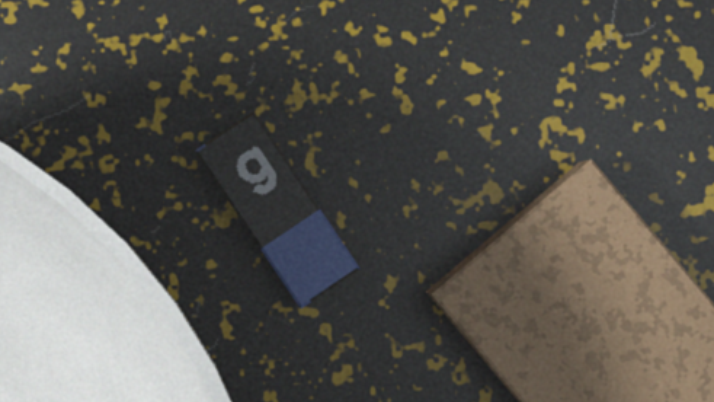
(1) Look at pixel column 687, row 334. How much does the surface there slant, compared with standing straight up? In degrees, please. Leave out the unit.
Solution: 90
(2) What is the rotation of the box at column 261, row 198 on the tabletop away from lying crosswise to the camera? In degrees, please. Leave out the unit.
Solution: 56
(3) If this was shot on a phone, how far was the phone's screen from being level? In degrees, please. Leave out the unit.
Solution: 2
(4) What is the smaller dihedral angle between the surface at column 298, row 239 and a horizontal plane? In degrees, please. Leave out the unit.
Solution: 0
